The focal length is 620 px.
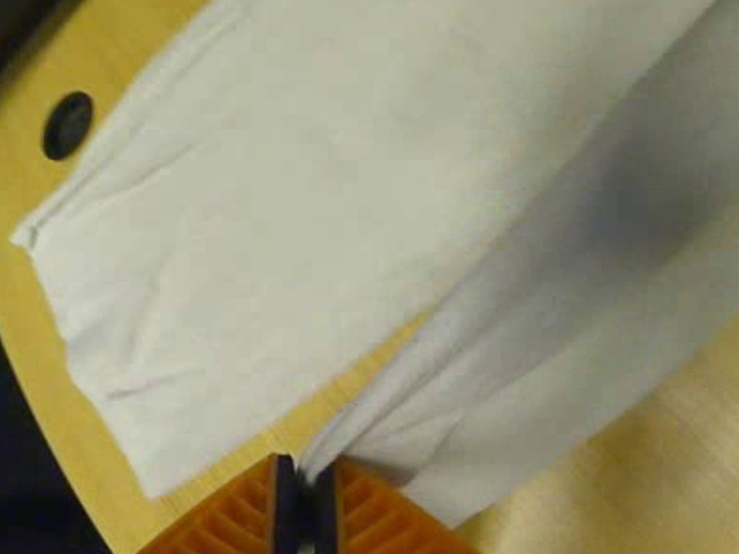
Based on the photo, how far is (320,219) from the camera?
0.871 feet

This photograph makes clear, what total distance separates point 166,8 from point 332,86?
0.481 feet

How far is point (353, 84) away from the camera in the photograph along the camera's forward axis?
27.1 cm

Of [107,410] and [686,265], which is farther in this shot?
[107,410]

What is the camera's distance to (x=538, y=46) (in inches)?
9.69

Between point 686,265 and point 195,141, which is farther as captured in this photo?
point 195,141

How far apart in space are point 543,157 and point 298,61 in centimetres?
13.4

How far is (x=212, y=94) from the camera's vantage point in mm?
296

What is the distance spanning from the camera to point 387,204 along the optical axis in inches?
10.09

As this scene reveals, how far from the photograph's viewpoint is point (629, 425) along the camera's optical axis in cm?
20.6

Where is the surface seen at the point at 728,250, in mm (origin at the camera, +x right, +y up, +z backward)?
(134, 8, -199)

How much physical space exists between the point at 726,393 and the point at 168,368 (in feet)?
0.791

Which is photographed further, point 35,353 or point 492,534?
point 35,353

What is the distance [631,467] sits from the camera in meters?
0.203

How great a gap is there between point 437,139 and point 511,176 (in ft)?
0.125

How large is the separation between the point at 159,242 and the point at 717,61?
10.96 inches

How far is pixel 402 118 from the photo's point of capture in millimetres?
261

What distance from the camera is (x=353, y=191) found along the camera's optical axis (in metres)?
0.263

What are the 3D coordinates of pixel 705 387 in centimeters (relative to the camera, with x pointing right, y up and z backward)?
(12.5, -4.9, -19.9)

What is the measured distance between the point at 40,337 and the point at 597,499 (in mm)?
294

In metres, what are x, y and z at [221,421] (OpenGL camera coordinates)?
(-0.065, -0.075, -0.262)
